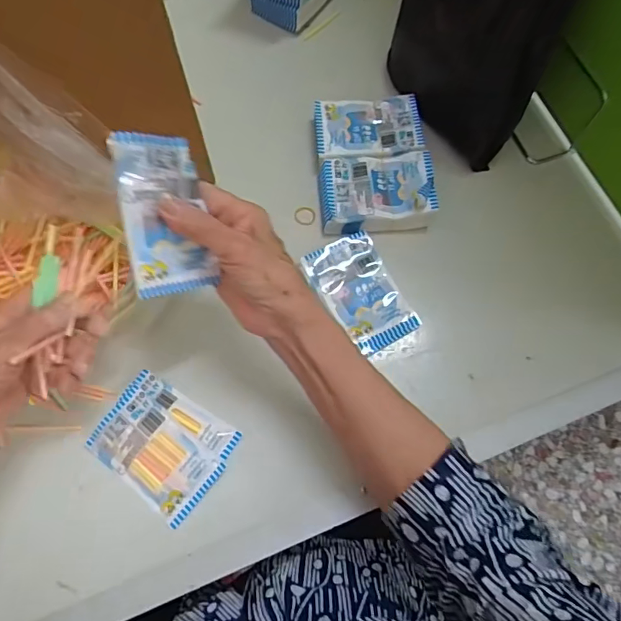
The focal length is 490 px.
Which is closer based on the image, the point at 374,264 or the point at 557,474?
the point at 374,264

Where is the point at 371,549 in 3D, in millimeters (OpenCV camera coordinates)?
(60, 234, 476)

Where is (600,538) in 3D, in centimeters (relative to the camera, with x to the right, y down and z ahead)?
(59.9, 47.0, 100.4)

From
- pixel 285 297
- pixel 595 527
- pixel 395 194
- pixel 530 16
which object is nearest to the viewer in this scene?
pixel 285 297

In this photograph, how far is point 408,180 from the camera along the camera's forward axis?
1.535 ft

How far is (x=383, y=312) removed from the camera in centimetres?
45.0

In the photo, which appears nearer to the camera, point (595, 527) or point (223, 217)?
point (223, 217)

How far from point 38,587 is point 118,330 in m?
0.207

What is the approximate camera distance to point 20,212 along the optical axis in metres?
0.399

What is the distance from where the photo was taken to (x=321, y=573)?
437 millimetres

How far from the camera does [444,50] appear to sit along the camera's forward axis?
450 millimetres

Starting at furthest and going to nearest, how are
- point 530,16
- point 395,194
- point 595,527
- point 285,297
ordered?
point 595,527 > point 395,194 > point 530,16 > point 285,297

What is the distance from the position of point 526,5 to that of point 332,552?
496 mm

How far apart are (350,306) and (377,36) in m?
0.326

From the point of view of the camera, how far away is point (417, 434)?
32.7 cm

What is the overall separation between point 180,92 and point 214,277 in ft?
0.458

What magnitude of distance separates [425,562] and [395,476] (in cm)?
6.4

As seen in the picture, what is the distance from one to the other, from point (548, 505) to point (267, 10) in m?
1.038

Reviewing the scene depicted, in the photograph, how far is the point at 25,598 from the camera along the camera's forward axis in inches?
14.51

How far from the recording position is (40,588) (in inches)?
14.66

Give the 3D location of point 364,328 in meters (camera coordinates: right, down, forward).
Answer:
(0.049, 0.017, 0.440)

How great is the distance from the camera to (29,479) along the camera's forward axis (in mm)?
398

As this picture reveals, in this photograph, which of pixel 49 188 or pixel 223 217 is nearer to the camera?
pixel 223 217
